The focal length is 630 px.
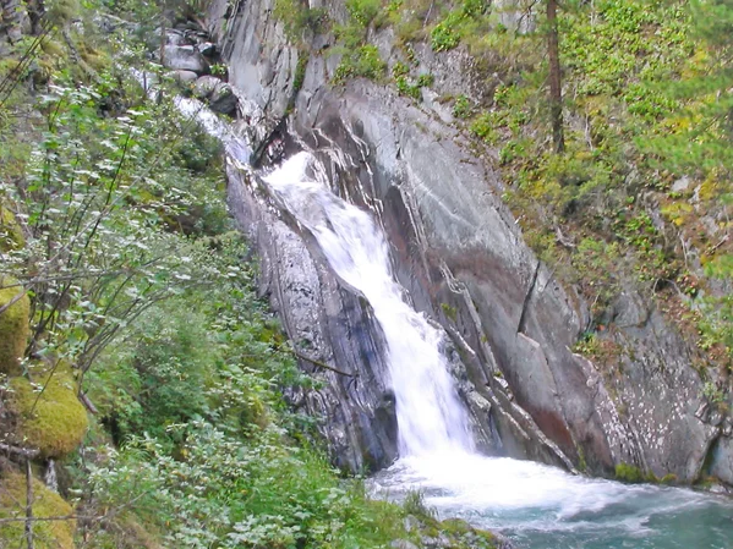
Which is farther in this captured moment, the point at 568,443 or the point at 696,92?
the point at 568,443

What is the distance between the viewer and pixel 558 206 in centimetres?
1158

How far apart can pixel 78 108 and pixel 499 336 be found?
8956mm

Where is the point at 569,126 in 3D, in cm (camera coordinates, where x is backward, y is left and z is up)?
(-1239, -402, 293)

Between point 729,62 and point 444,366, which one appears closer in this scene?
point 729,62

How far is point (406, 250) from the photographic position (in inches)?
555

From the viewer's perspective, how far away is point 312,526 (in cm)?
528

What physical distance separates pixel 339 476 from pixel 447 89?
967 centimetres

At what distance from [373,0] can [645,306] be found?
1253cm

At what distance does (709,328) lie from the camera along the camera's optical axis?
356 inches

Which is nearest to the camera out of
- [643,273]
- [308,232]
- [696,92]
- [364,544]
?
[364,544]

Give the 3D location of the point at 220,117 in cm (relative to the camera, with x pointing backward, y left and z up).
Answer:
(-2095, 487, 524)

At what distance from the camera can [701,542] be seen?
7.57 meters

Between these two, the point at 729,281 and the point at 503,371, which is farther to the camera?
the point at 503,371

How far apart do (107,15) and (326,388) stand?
40.6ft

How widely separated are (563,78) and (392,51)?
5.64 m

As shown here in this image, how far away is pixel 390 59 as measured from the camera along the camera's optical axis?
1706 cm

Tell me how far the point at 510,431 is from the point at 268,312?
4.87 metres

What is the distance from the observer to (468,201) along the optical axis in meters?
13.0

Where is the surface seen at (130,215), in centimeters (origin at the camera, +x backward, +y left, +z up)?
(-579, 219, 54)

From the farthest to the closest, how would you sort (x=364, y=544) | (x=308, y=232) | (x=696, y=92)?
(x=308, y=232)
(x=696, y=92)
(x=364, y=544)

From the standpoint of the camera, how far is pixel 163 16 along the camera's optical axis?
21.6 meters

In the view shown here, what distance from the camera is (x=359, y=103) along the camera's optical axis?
17219 millimetres
